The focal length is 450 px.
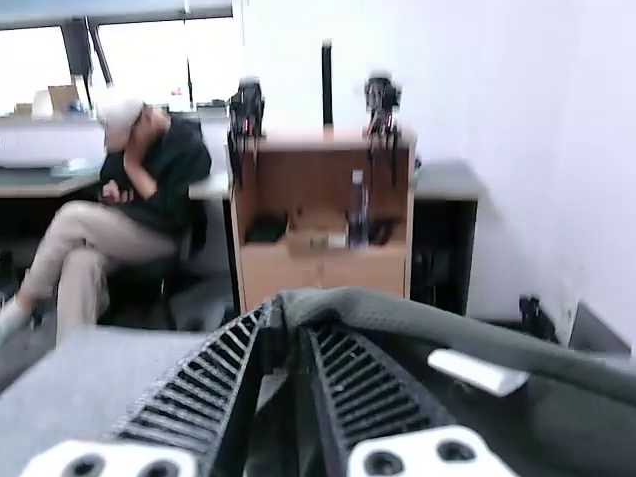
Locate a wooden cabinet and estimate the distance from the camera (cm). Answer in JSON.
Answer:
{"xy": [323, 223], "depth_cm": 150.7}

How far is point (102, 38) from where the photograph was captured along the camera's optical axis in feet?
7.119

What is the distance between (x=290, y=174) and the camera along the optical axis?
147.0 cm

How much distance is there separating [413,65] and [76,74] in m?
1.627

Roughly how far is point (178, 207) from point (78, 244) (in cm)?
35.1

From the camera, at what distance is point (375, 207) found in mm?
1413

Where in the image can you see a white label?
[478, 371]

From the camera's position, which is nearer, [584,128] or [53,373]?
[53,373]

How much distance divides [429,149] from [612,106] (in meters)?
0.642

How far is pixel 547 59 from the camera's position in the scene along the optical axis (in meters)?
1.616

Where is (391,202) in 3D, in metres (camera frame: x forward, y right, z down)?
(1.398, 0.225, -0.110)

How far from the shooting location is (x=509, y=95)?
168.0 cm

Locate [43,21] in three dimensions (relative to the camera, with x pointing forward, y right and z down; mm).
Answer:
(2178, -1344, -1063)

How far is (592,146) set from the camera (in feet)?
4.573

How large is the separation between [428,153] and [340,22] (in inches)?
23.50

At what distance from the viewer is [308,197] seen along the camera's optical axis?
4.881 feet

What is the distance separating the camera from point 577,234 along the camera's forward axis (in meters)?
1.507

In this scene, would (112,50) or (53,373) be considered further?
(112,50)

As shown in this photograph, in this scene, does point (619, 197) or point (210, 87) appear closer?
point (619, 197)
